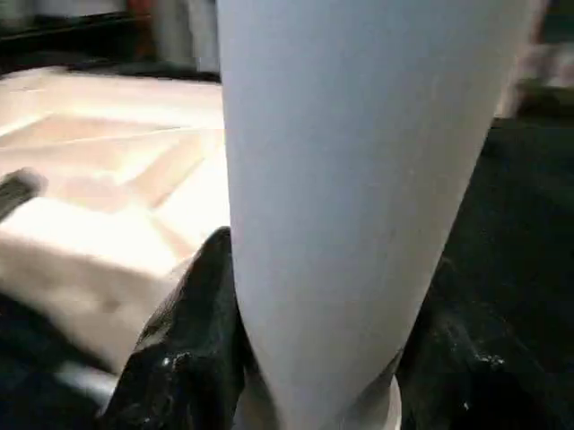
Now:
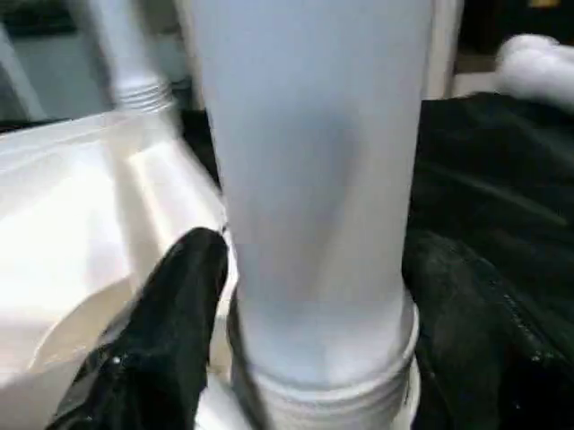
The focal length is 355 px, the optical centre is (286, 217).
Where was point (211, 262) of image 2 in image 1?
on the gripper
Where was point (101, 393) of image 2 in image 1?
on the gripper
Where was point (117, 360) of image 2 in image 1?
on the gripper
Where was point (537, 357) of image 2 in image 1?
on the gripper
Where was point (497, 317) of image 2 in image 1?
on the gripper
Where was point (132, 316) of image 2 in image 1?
on the gripper
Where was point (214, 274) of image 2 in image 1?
on the gripper
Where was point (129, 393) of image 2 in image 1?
on the gripper
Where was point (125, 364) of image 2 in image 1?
on the gripper
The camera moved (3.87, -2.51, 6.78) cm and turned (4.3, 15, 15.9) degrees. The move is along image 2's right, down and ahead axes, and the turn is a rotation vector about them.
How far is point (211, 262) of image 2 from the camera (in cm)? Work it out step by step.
Match in image 1: it moves with the camera, so can't triangulate
Depth by eye ≈ 7.6 cm
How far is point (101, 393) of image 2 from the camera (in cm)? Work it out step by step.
Match in image 1: it moves with the camera, so can't triangulate
Depth by eye ≈ 4.8 cm
